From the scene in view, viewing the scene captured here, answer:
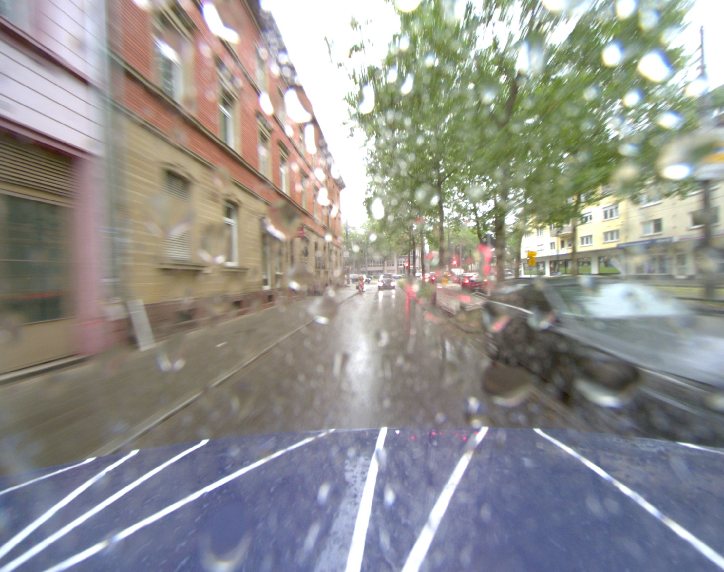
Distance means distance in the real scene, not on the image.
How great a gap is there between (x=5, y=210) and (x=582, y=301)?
8300mm

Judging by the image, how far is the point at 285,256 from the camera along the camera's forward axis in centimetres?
1529

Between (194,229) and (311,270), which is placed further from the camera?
(311,270)

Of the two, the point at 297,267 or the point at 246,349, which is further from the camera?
the point at 297,267

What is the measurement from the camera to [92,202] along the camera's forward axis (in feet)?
17.8

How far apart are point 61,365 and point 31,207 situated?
2.41 m

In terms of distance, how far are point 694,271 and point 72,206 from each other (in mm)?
35852

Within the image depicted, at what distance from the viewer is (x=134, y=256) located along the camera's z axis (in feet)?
20.5

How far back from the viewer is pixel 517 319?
4159 mm

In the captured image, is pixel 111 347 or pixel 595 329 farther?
pixel 111 347

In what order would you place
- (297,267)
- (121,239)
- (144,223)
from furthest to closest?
(297,267), (144,223), (121,239)

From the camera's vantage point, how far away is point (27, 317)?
4.78m

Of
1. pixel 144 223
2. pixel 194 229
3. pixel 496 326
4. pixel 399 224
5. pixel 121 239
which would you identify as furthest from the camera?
pixel 399 224

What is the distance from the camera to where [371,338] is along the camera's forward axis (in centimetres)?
796

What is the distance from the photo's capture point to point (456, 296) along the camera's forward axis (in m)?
10.7

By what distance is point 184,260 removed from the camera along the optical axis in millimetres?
8023

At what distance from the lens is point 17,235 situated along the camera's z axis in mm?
5357

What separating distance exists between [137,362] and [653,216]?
37556 millimetres

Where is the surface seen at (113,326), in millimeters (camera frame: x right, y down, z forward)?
(-4259, 698, 5561)

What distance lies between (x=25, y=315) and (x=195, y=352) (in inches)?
102

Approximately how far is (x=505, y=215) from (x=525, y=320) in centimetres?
445

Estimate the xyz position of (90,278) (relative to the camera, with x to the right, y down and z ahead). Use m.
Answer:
(-4.52, -0.14, 5.40)

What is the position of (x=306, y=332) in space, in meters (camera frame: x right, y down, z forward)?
(-1.61, 1.39, 9.12)
